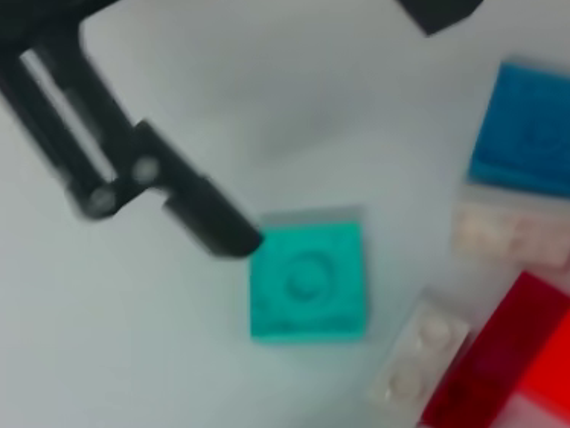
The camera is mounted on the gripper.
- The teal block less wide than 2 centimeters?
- no
